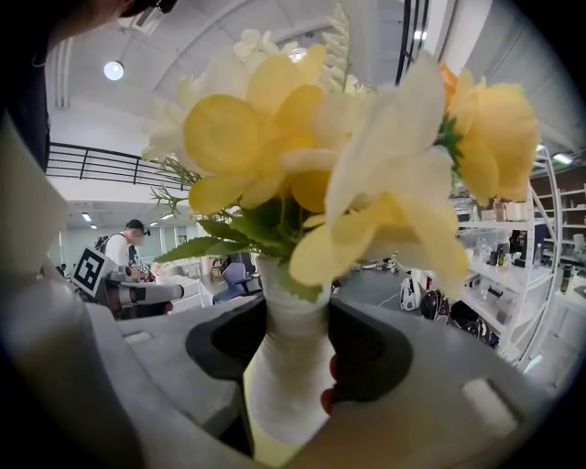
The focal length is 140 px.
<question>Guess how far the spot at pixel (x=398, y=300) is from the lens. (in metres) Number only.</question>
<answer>1.76</answer>
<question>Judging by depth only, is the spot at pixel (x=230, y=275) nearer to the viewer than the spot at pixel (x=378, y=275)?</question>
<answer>yes</answer>
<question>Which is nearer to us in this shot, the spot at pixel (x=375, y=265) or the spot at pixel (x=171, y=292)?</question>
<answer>spot at pixel (x=171, y=292)</answer>
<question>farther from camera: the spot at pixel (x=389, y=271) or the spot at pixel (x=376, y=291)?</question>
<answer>spot at pixel (x=389, y=271)</answer>
